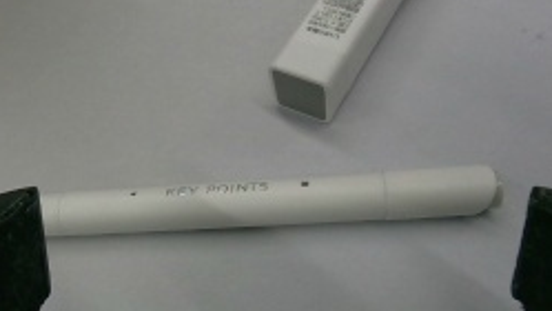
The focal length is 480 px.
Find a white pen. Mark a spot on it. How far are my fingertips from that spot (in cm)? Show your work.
Where the fingertips would meet: pixel (272, 196), depth ≈ 11.2 cm
White pen: pixel (264, 203), depth ≈ 12.8 cm
Forward = object depth - fingertip depth = 12.8 - 11.2 = 1.6 cm
Right of the fingertips ≈ -0.1 cm
Down from the fingertips ≈ 0.3 cm
Distance = √(forward² + right² + down²) = √(1.6² + (-0.1)² + 0.3²) = 1.6 cm
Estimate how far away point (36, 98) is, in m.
0.180
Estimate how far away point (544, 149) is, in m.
0.131
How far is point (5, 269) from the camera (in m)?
0.076
